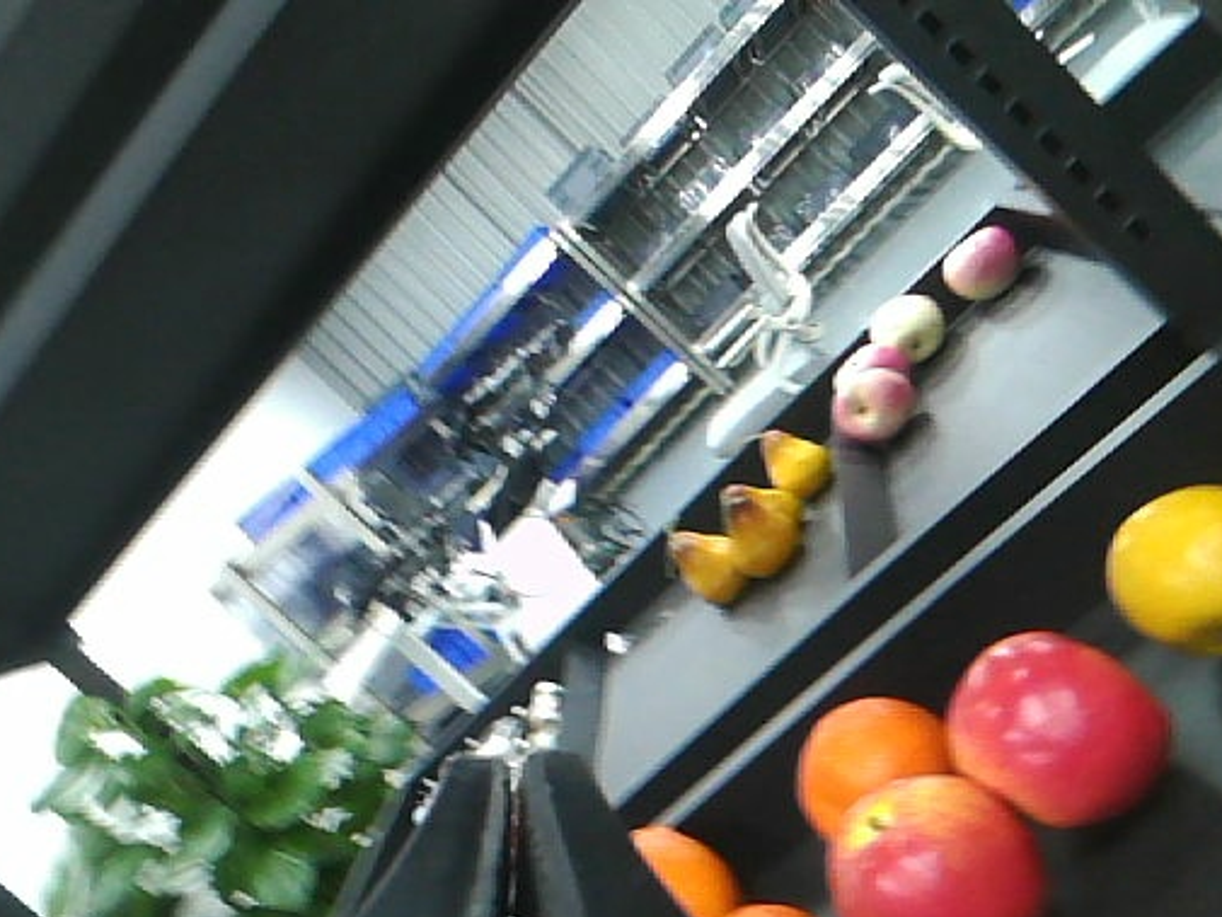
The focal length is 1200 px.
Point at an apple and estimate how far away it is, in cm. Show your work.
Pixel: (1056, 727)
Opposite edges: (1011, 802), (1107, 653)
Span in pixels = sqrt((1107 - 1011)**2 + (802 - 653)**2) = 177 px
Physical span ~ 8.3 cm
Distance = focal length * physical span / span in pixels = 1200 * 8.3 / 177 = 56.3 cm
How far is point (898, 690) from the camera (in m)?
0.782
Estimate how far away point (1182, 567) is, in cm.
57.6
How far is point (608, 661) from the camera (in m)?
1.624
